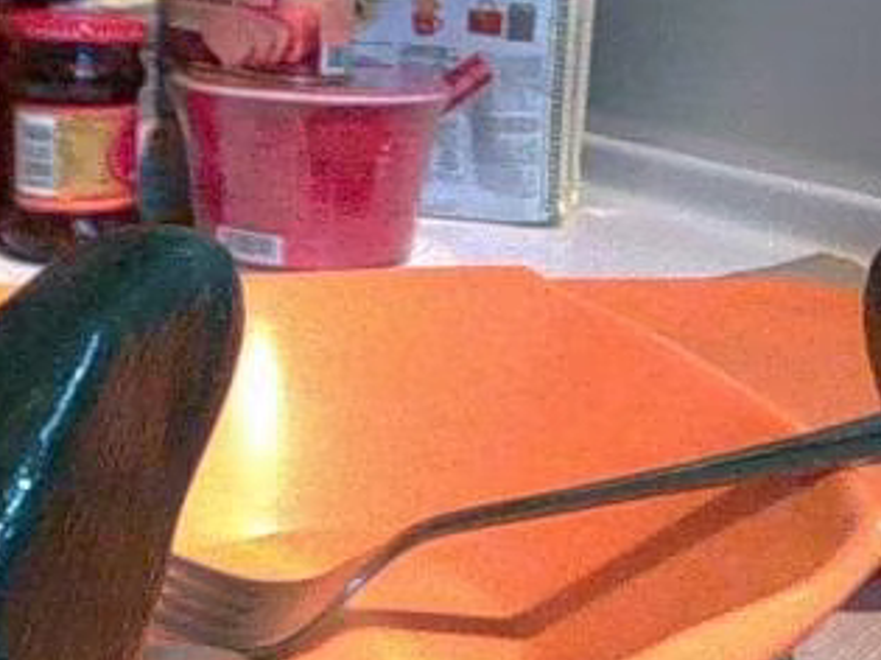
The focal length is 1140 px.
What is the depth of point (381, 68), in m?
0.593
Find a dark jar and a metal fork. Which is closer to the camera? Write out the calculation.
Dark jar: pixel (74, 71), depth ≈ 48.2 cm
Metal fork: pixel (211, 608), depth ≈ 21.9 cm
Comparison: 21.9 < 48.2
Closer to the camera: metal fork
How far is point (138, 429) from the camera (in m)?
0.078
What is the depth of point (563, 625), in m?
0.223
